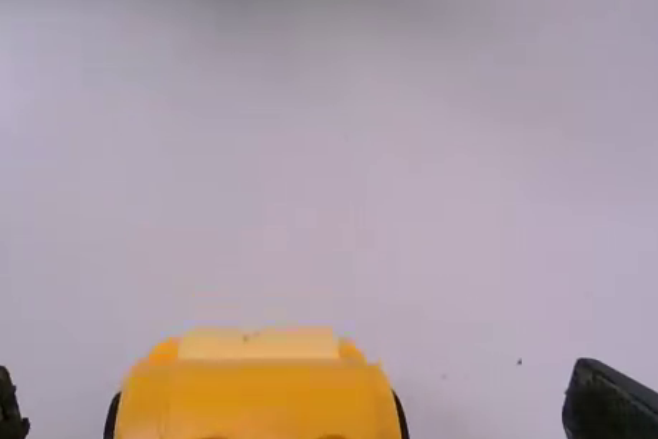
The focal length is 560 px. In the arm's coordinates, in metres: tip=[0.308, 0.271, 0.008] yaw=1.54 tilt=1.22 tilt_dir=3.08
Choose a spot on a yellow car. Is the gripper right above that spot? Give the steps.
Yellow car: at (258, 433)
Going straight down, the gripper lands at: (292, 395)
Offset right in the image ≈ -0.006 m
Offset up in the image ≈ -0.008 m
Image right, in the arm's axes = (cos(yaw), sin(yaw)) = (cos(1.54), sin(1.54)) = (0.031, 1.000)
Image up, in the arm's axes = (-sin(yaw), cos(yaw)) = (-1.000, 0.031)
Move = offset right × image right + offset up × image up = -0.006 × (0.031, 1.000) + (-0.008) × (-1.000, 0.031) = (0.008, -0.006) m
Target = tip + move = (0.308, 0.271) + (0.008, -0.006) = (0.316, 0.265) m
Distance to move = √(0.008² + (-0.006)²) = 0.010 m
Lined up (within 0.02 m)? 0.010 < 0.02, so yes
